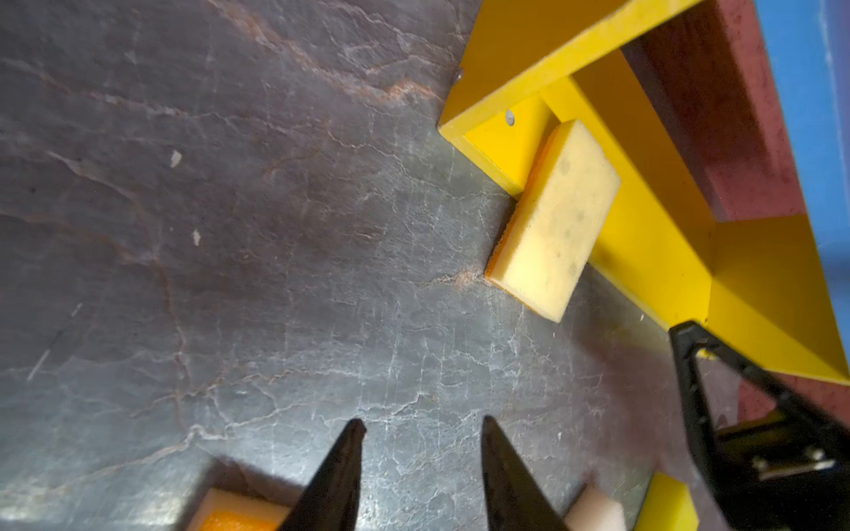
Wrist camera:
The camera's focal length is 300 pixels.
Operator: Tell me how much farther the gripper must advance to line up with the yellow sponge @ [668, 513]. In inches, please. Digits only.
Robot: 4.3
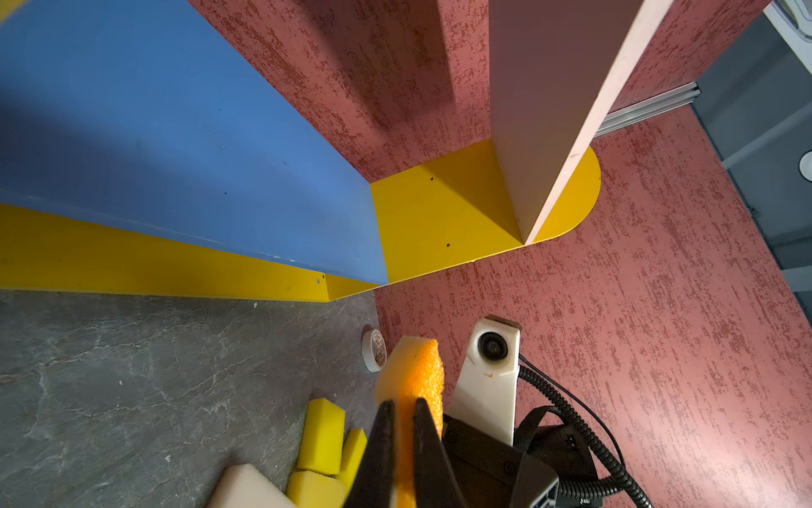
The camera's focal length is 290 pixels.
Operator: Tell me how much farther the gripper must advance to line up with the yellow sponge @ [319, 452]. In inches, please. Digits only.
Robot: 7.5
